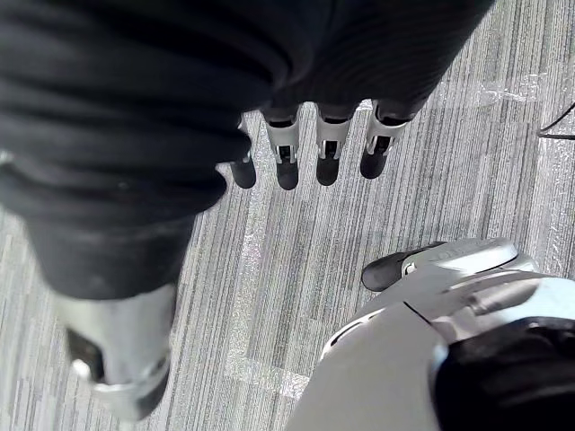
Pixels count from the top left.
[request] From this vantage point, how far off is the point at (x=341, y=265)? Round it.
[reply] 57 cm.
[request] the depth at the point at (x=515, y=52)? Round it.
[reply] 51 cm.
[request] Estimate the camera's range to the point at (x=238, y=206). Round it.
[reply] 65 cm.
[request] If you measured straight from the point at (x=341, y=265) to the point at (x=238, y=206) with a ruler, what would you get? Round it.
[reply] 28 cm.
[request] What's the camera's distance to the point at (x=344, y=243)? Round it.
[reply] 58 cm.
[request] Can you tell how far the point at (x=38, y=331) is from the camera? Round it.
[reply] 88 cm.
[request] how far apart the point at (x=515, y=52) and the point at (x=371, y=52)
Round it.
[reply] 68 cm.
